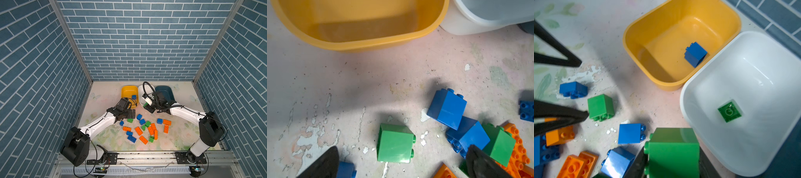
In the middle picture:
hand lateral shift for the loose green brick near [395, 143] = Left: 0.7 cm.
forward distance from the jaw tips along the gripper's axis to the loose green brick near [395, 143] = 4.0 cm.
